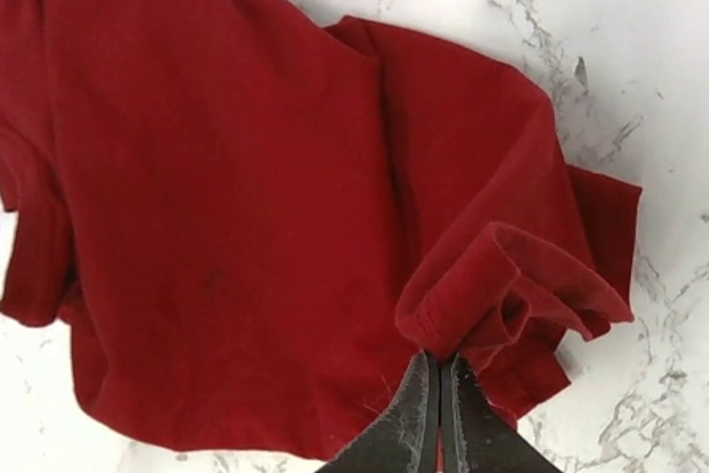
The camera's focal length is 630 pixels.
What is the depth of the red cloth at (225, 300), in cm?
38.8
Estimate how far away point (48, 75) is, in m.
0.379
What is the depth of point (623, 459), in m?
0.329
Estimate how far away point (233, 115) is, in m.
0.351
